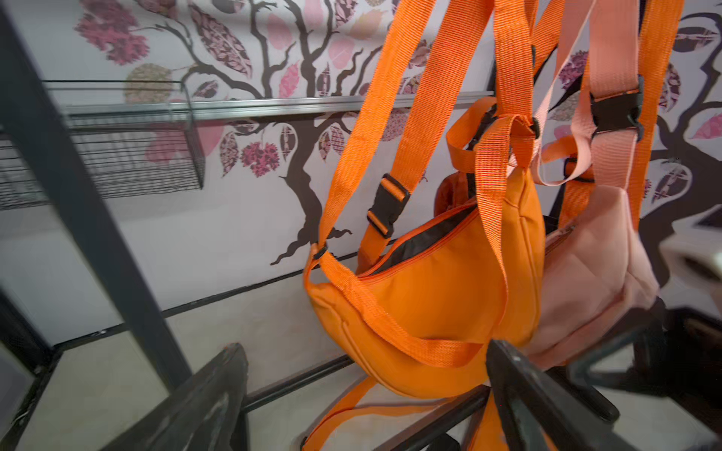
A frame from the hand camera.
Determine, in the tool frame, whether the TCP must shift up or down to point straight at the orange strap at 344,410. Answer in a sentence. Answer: Go down.
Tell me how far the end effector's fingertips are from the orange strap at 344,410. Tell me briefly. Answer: About 42.6 centimetres from the orange strap at 344,410.
